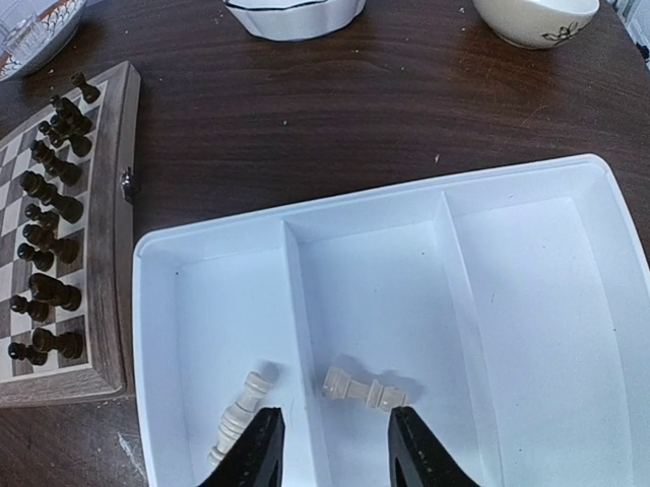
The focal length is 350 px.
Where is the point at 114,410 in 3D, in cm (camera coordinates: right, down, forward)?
(-13.9, 10.9, 17.4)

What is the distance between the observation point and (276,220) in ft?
0.54

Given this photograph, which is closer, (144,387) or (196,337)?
(144,387)

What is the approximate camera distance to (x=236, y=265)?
0.19m

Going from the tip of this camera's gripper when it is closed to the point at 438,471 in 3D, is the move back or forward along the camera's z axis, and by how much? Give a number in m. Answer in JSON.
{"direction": "back", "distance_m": 0.033}

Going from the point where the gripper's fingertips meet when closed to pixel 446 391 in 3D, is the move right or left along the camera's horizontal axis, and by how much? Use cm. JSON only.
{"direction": "right", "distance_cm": 5.8}

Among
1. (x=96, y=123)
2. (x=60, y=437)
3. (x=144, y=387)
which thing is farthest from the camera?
(x=96, y=123)

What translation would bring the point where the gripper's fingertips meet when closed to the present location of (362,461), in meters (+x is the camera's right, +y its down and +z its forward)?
(0.015, 0.057, 0.058)

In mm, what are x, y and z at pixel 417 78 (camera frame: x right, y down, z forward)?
(66, -123, 236)

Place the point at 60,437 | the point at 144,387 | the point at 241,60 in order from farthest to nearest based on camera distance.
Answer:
1. the point at 241,60
2. the point at 60,437
3. the point at 144,387

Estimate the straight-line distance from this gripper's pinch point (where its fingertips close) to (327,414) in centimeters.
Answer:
7.6

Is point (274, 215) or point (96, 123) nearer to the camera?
point (274, 215)

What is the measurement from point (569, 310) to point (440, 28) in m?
0.25

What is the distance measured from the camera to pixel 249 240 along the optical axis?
0.18 meters

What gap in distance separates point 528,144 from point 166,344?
0.26 meters

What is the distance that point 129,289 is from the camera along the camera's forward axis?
0.19m

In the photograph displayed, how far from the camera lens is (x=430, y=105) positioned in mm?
225

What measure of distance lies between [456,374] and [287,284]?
0.10 m

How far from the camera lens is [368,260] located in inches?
7.34

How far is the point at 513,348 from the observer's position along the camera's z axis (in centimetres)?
16.0

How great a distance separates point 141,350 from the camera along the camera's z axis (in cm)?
14.5

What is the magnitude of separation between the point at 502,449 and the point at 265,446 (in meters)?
0.14

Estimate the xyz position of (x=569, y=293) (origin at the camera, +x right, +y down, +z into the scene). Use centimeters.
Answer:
(13.9, 3.1, 16.6)

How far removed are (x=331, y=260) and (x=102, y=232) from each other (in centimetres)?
15.0

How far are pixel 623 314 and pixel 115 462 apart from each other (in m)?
0.32

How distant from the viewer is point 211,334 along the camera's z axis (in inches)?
7.16

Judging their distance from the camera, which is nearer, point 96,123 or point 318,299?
point 318,299
